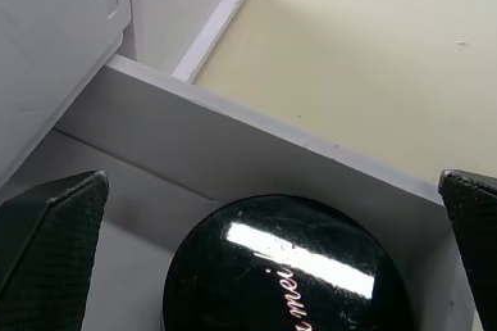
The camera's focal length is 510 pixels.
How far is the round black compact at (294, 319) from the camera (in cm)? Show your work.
Physical size: about 4.4 cm
Edge pixels: (163, 319), (411, 319)
Apparent size = 411 - 163 = 248 px
Depth = focal length * physical size / apparent size = 510 * 4.4 / 248 = 9.0 cm
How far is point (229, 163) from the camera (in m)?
0.130
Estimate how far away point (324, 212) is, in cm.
11.0
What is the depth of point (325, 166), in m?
0.116
